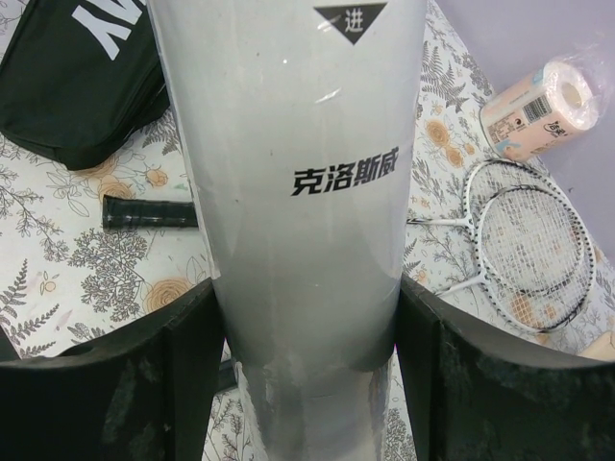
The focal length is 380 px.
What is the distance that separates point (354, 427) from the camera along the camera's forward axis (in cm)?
12.9

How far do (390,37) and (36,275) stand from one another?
324 mm

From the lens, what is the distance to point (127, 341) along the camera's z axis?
8.2 cm

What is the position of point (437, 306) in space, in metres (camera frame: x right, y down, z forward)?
(0.035, 0.020, 0.105)

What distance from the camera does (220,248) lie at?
0.100m

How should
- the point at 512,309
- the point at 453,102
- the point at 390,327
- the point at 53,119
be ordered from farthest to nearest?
the point at 453,102 > the point at 512,309 > the point at 53,119 > the point at 390,327

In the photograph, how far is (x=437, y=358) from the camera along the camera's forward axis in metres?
0.092

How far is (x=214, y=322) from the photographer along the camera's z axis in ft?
0.410

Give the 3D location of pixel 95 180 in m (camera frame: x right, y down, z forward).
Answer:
(-0.190, -0.048, 0.328)

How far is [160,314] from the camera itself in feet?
0.329

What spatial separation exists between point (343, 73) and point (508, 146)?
558mm

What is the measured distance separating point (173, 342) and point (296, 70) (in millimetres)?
67

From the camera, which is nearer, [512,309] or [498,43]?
[512,309]

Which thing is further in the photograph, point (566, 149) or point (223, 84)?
point (566, 149)

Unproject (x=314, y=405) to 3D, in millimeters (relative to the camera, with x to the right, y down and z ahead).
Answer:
(1, 55, 119)

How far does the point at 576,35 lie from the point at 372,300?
0.606 m

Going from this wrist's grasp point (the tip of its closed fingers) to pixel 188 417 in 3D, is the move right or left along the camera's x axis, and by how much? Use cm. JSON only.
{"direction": "left", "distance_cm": 3.1}

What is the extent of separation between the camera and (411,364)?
0.116 m

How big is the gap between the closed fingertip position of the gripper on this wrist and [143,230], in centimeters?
23.6

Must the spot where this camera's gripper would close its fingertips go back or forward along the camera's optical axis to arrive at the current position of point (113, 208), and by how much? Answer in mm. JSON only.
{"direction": "forward", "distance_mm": 157}

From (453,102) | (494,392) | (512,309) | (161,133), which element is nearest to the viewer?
(494,392)

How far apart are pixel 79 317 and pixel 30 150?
5.69 inches

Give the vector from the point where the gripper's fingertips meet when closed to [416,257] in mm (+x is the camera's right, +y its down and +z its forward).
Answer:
(127, 8, 297)

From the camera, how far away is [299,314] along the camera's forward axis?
0.331ft

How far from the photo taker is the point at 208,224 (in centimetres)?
10.0

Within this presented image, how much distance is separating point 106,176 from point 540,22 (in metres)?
0.604
